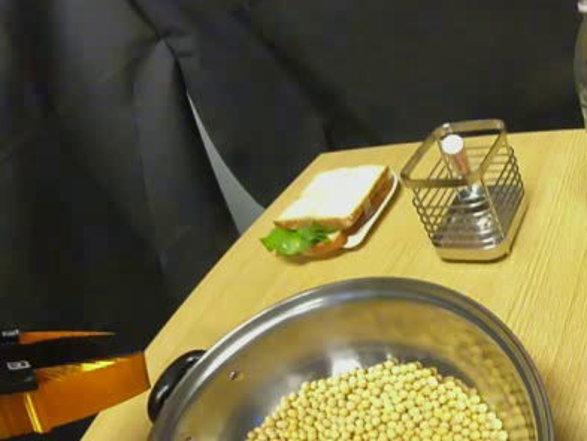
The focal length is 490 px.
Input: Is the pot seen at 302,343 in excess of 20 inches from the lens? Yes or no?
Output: No.
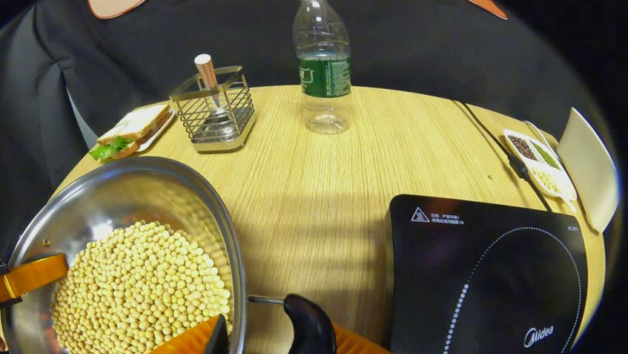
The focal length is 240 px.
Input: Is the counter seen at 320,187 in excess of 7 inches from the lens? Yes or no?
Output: Yes.
